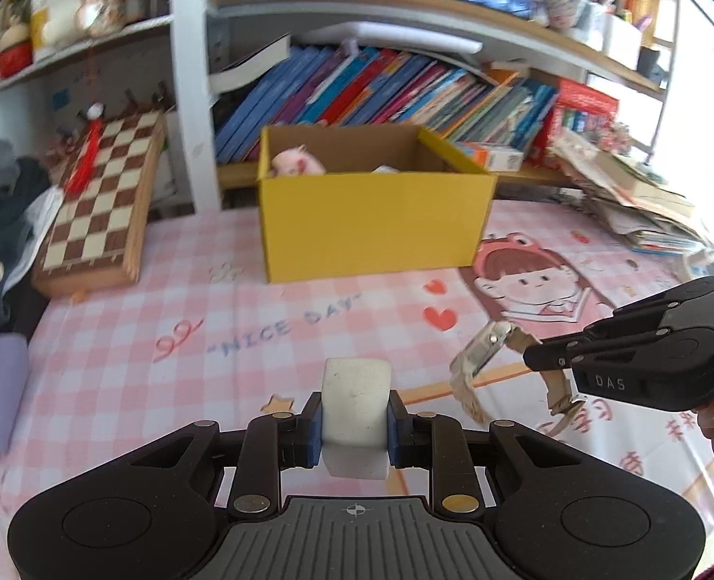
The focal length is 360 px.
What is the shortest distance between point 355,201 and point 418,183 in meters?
0.06

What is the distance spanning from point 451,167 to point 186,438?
0.43 metres

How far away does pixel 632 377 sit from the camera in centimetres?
11.6

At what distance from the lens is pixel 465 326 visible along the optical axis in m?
0.34

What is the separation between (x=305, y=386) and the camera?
275 millimetres

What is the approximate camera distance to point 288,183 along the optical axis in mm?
300

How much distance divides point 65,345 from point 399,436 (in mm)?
371

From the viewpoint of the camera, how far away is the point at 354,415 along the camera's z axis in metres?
0.13

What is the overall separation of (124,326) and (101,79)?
61.2 centimetres

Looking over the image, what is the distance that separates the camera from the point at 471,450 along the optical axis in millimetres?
88

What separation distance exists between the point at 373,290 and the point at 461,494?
31.4cm

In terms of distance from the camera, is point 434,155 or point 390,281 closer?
point 390,281

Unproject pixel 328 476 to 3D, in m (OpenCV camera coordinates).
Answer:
(-0.020, 0.125, 0.217)

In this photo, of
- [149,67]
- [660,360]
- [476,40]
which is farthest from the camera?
[476,40]

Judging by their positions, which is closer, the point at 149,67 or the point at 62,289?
the point at 62,289

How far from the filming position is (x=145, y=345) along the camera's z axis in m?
0.29

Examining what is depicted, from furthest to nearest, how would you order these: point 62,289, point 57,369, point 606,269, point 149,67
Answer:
point 149,67 > point 606,269 > point 62,289 > point 57,369

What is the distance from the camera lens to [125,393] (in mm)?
250

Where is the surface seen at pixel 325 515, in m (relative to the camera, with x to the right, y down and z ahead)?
(-0.006, 0.041, 0.055)

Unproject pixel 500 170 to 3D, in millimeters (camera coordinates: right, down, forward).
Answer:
(261, -223, 593)

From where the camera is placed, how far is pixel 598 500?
49 mm

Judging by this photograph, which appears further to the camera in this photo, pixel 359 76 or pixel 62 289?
pixel 359 76

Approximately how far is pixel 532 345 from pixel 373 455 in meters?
0.15
